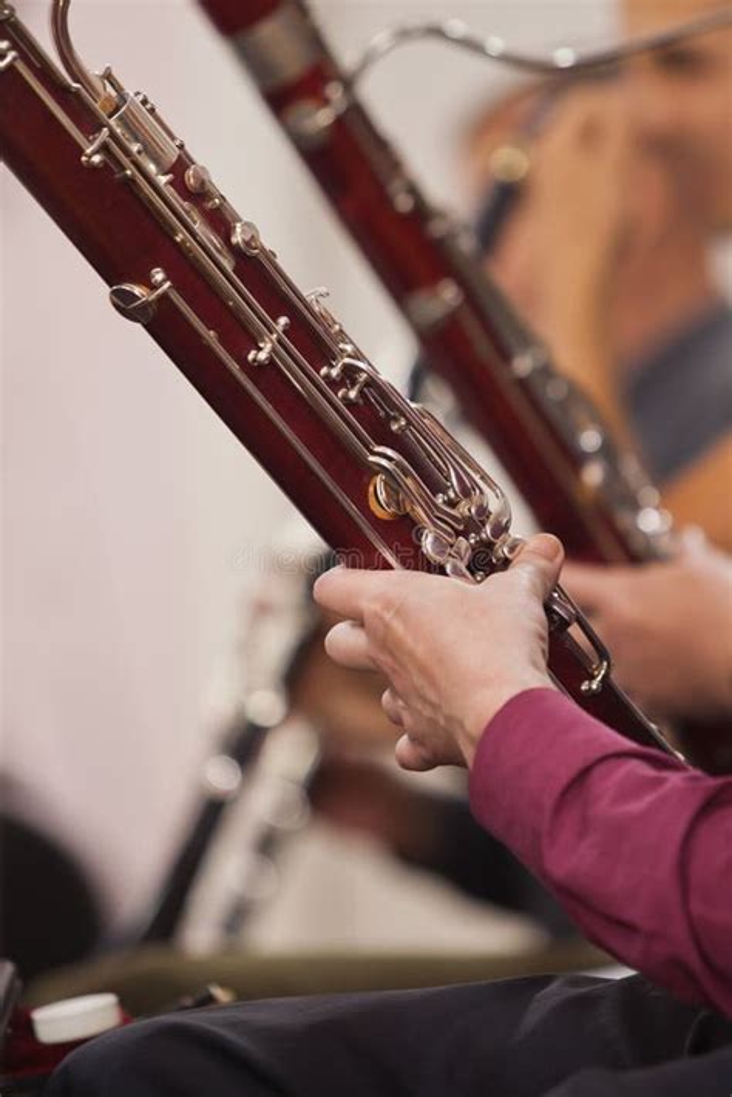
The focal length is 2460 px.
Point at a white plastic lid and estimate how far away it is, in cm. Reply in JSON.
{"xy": [76, 1019], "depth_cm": 158.5}
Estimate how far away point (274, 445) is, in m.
1.534
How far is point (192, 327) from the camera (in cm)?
151.5
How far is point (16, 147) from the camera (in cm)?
148.6
